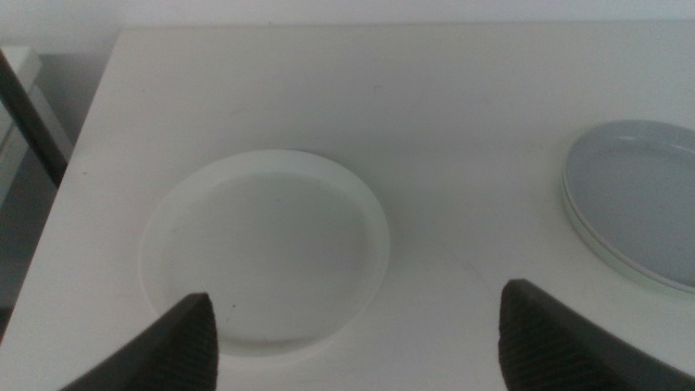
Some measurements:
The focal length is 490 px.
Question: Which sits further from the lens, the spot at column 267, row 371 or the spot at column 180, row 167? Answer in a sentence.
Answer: The spot at column 180, row 167 is the farther one.

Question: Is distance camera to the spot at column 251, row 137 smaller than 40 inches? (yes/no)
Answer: yes

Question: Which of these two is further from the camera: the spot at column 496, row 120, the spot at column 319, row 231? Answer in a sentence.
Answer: The farther one is the spot at column 496, row 120.

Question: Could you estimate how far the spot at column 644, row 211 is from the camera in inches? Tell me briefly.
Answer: About 16.4 inches from the camera.

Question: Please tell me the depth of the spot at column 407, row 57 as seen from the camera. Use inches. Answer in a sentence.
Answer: It's 21.7 inches away.

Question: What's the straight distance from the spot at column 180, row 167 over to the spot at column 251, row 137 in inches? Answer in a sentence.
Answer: I get 2.8 inches.

